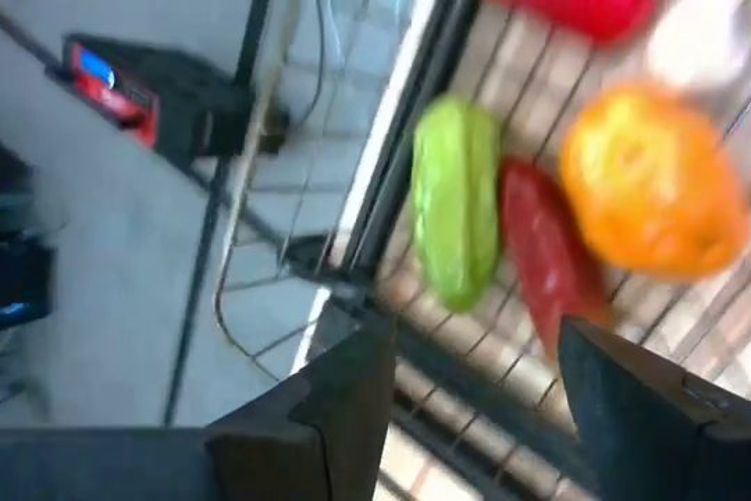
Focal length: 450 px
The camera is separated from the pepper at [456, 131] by twenty-three centimetres.
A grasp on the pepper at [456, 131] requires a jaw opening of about four centimetres.
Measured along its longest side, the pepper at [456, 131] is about twelve centimetres.
